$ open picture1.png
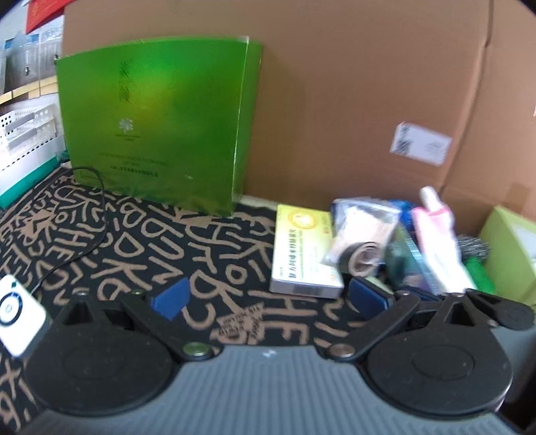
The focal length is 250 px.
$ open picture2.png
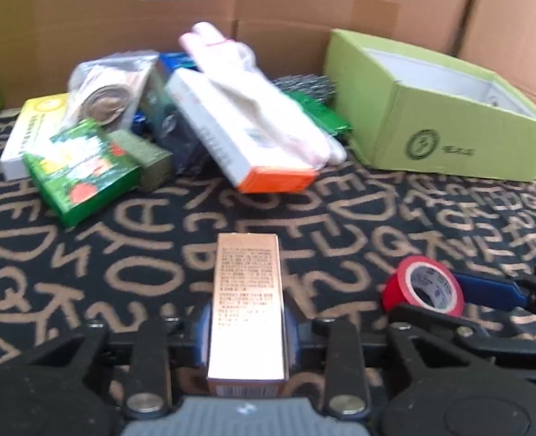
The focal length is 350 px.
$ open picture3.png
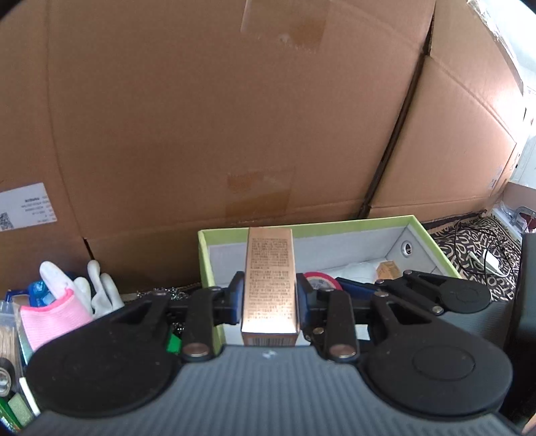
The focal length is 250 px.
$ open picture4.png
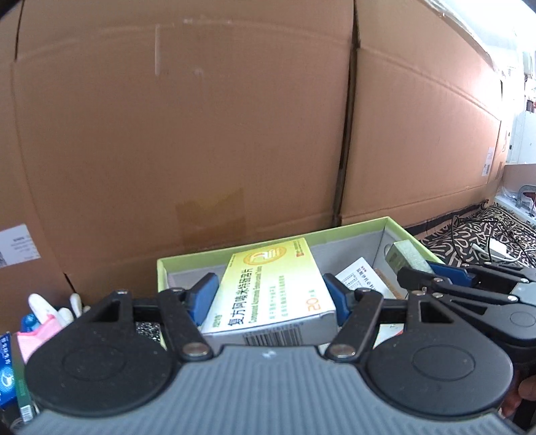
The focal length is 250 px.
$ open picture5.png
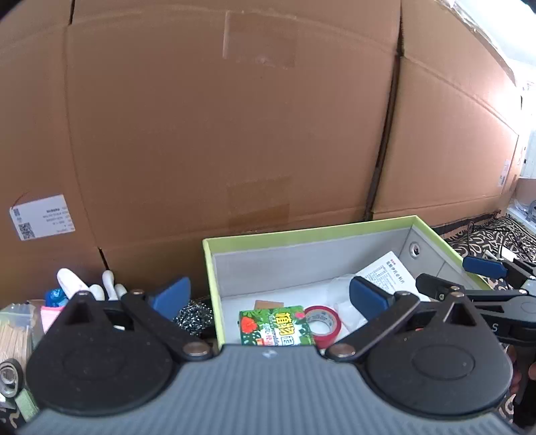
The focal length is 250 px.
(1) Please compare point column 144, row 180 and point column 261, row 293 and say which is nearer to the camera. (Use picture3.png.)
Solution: That's point column 261, row 293.
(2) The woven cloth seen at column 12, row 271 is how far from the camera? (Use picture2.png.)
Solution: It's about 0.163 m away.
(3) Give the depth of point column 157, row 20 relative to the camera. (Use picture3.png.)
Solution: It's roughly 0.108 m from the lens.
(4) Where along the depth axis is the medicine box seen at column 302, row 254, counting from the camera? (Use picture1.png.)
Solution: It's roughly 0.248 m from the lens.
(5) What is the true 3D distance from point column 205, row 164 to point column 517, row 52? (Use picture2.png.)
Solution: I'd say 0.591 m.
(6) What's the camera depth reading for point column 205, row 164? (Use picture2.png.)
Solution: 0.254 m.
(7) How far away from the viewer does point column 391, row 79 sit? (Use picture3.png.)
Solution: Maybe 0.209 m.
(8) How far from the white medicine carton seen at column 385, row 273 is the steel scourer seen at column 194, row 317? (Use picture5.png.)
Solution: roughly 0.214 m
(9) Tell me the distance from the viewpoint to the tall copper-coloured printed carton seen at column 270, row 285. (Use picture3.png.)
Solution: Around 0.130 m.
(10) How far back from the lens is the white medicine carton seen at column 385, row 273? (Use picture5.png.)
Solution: Depth: 0.261 m.
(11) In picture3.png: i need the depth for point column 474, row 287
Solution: The depth is 0.135 m.
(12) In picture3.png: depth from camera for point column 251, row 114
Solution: Maybe 0.184 m.
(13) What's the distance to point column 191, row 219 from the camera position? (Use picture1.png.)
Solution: 0.299 m from the camera.
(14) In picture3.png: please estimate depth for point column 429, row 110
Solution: 0.251 m or so.
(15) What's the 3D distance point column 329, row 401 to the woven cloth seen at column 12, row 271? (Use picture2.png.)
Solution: About 0.193 m apart.
